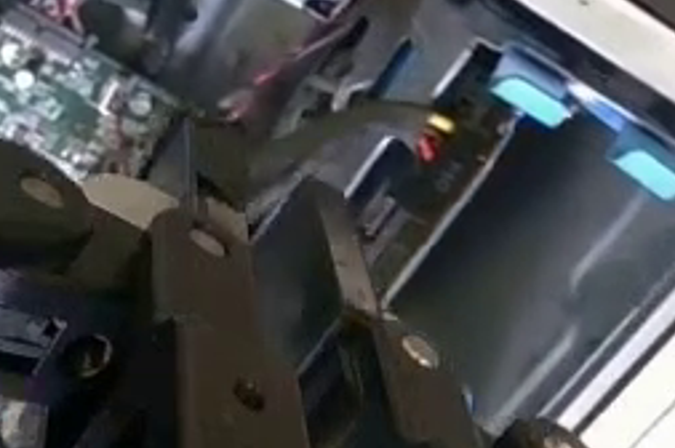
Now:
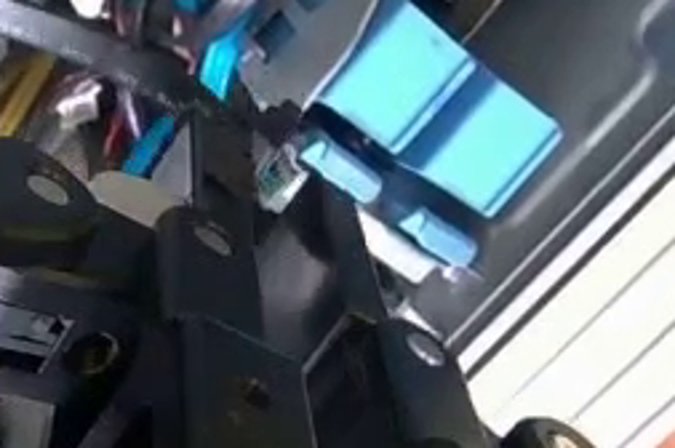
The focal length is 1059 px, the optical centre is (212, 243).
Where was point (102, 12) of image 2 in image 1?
hidden
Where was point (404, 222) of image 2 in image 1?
out of view
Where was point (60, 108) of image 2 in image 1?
hidden
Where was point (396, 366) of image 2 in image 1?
on the gripper
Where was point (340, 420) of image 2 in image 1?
on the gripper
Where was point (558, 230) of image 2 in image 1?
out of view
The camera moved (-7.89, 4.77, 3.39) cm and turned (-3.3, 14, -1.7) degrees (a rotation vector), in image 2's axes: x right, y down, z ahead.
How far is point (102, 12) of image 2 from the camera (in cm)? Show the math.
Match in image 1: hidden, so can't triangulate
Depth: about 25.2 cm
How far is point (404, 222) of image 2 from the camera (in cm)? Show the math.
Match in image 1: out of view, so can't triangulate
Depth: about 23.7 cm
